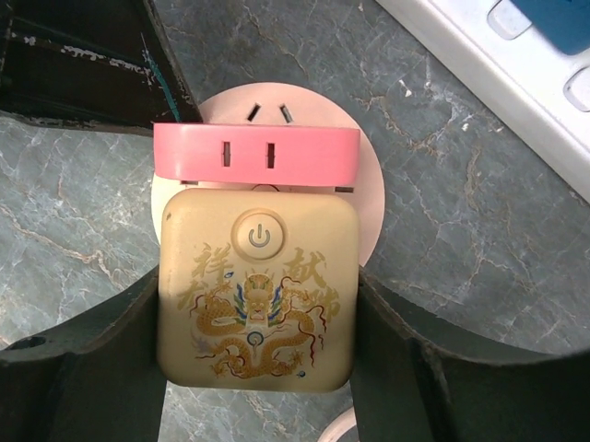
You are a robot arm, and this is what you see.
I need to know: is pixel column 106, row 258 nearer the camera than pixel column 126, row 39 is? True or false?
false
Seen from the camera, which is farther off, pixel column 366, row 410 or pixel column 546, row 298?
pixel column 546, row 298
Pixel column 564, row 319 is less than 10 centimetres from camera, true? True or false?
false
Estimate how far from the lens pixel column 532, row 343 is. Roughly is fine. Write numbers in words.
twenty centimetres
So how far away from us is pixel column 429, row 123 in this picture? Roughly is fine. Write numbers in words.
twenty centimetres
